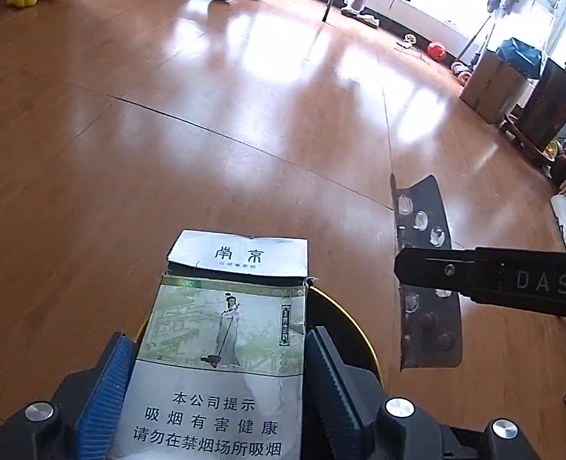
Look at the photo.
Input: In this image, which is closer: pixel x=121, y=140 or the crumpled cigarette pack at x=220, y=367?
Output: The crumpled cigarette pack at x=220, y=367.
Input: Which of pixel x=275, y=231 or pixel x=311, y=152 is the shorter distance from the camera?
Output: Pixel x=275, y=231.
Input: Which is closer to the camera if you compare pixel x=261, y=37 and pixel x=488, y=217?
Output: Pixel x=488, y=217.
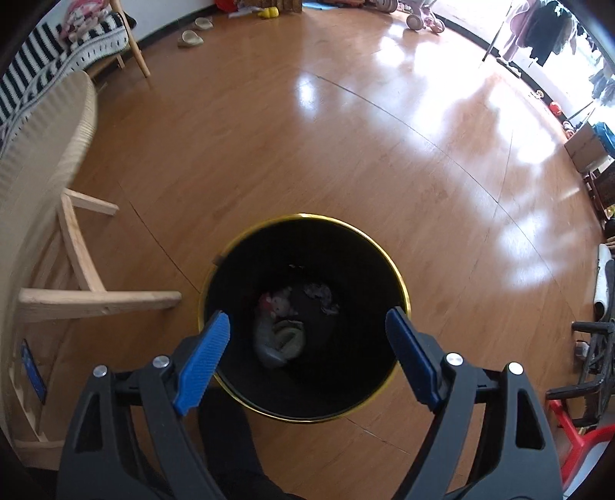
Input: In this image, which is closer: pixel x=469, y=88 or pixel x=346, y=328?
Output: Pixel x=346, y=328.
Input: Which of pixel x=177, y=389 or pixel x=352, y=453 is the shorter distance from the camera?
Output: Pixel x=177, y=389.
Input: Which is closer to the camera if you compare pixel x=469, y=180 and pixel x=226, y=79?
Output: Pixel x=469, y=180.
